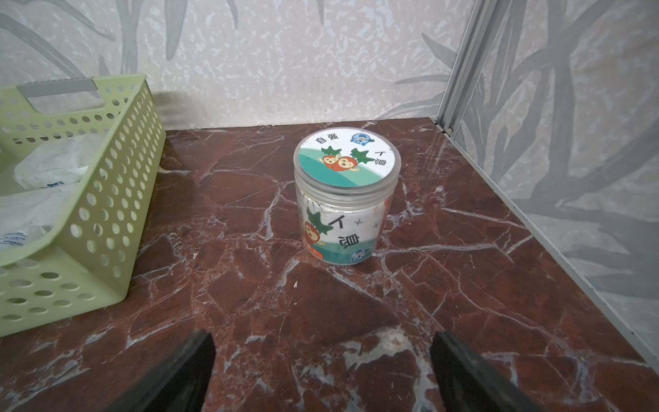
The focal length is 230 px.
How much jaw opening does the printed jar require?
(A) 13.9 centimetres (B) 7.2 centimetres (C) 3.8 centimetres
(B)
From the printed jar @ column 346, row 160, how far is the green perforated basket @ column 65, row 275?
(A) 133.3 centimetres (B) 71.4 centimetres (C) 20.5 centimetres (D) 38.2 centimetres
(C)
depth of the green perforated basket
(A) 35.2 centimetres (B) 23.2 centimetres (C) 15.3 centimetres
(C)
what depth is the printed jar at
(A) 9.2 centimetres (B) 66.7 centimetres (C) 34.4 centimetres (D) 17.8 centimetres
(D)
